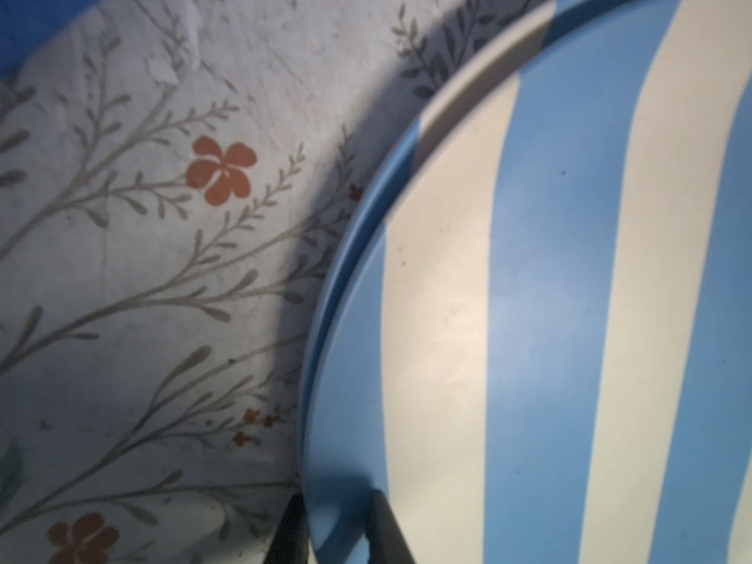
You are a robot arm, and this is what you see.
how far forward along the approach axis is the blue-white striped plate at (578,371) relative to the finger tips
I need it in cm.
1.8 cm
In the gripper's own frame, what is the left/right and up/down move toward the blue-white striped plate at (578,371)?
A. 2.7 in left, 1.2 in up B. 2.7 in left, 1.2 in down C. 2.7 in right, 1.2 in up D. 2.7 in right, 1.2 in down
C
